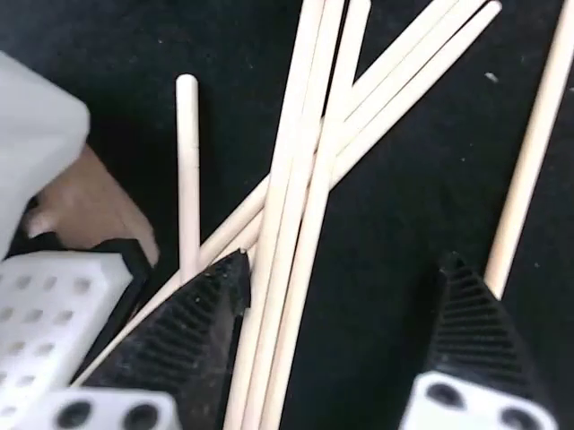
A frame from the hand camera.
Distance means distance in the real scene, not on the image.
<question>How far is the spot at column 87, row 187 located from the spot at column 285, row 404?</question>
<answer>3.7 in</answer>
<question>I want to know how far the spot at column 503, row 77 is from the camera.</question>
<answer>4.7 in</answer>
<question>From the spot at column 355, row 203, how far is the spot at column 430, row 250?</question>
<answer>1.1 in</answer>
<question>Let me know the depth of the spot at column 147, row 224.</question>
<answer>5.2 in</answer>
<question>In this picture, how far from the camera is the spot at column 355, row 203?</question>
<answer>5.0 in</answer>
<question>Please tell me the depth of the spot at column 430, row 250 as seen from the camera.</question>
<answer>4.9 in</answer>
